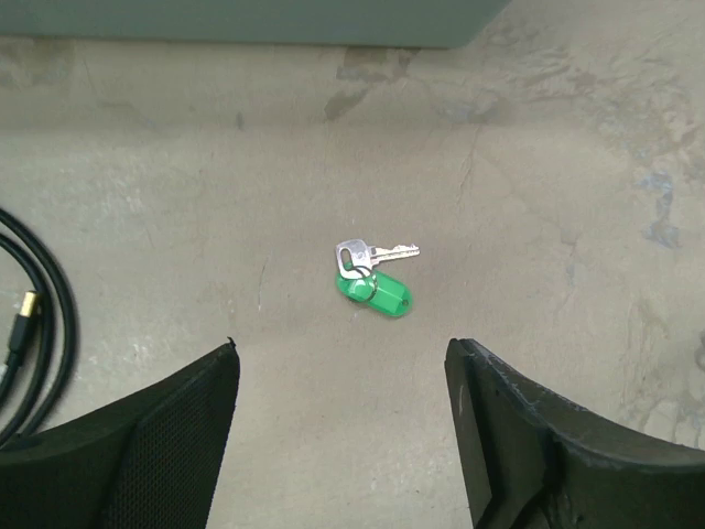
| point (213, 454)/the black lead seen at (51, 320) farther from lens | black lead seen at (51, 320) |
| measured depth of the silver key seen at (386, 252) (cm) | 29.6 |
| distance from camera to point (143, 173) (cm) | 28.0 |
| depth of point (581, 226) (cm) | 32.0 |
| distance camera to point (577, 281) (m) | 0.315 |
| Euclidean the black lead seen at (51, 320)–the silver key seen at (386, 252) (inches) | 7.5 |
